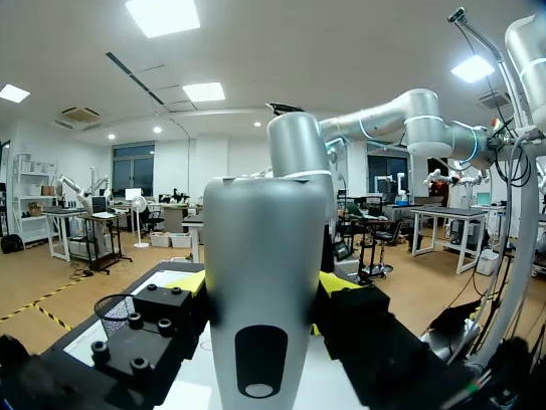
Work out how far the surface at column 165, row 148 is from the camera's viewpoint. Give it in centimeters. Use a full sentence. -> The distance from the camera to the surface at column 165, row 148 is 503.6 centimeters.
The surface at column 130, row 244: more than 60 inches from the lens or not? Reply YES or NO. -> YES.
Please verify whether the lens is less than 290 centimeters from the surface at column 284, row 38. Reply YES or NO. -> YES.
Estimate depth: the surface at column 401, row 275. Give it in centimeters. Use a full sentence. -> The distance between the lens and the surface at column 401, row 275 is 222.7 centimeters.
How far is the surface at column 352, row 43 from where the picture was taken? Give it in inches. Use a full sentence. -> In camera coordinates, the surface at column 352, row 43 has a depth of 66.8 inches.
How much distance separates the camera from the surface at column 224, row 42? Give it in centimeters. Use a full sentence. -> The distance between the lens and the surface at column 224, row 42 is 172.8 centimeters.
